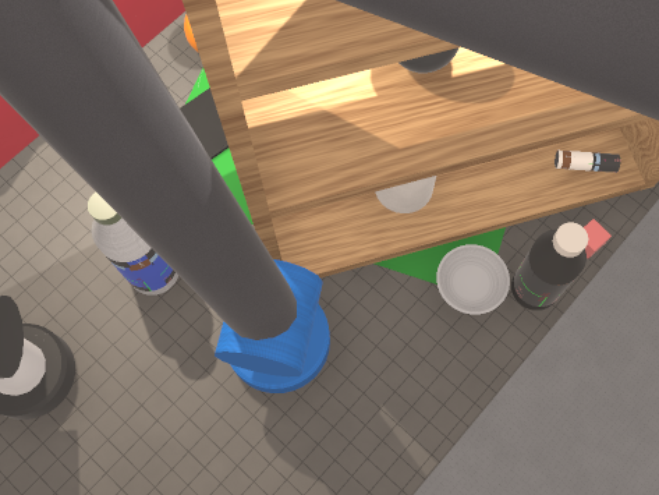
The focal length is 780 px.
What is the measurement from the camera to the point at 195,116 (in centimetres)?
93.6

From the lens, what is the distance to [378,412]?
32.22 inches

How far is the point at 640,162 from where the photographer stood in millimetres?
881

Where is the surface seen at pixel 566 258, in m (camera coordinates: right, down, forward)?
(0.224, 0.011, 0.727)

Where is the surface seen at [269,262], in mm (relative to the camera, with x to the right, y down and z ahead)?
(-47, 12, 619)

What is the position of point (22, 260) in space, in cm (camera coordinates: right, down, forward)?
(-34.4, 1.4, 88.8)

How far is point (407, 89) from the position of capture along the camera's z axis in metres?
0.70

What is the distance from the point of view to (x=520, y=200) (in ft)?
2.88

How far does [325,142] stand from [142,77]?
0.33m

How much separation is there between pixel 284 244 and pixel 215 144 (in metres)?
0.15

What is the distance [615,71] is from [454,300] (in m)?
0.63

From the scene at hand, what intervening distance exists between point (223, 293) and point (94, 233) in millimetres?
223

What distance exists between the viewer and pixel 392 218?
87.5 cm

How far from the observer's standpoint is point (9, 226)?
903 mm

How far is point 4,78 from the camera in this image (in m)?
0.32

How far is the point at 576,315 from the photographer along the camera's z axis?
69.44 inches

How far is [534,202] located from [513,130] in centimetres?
20.8
